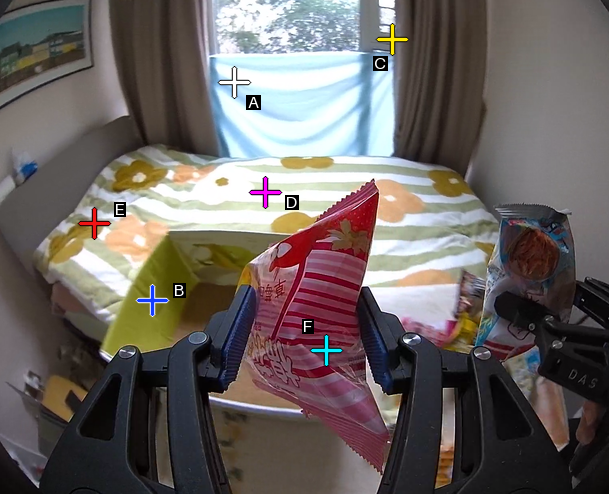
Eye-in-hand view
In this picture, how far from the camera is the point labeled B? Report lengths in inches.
13.4
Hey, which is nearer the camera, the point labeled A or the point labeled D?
point labeled D
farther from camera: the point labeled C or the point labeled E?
point labeled C
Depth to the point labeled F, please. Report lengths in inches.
3.9
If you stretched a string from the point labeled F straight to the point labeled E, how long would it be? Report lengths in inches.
42.2
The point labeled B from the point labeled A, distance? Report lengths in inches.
53.3
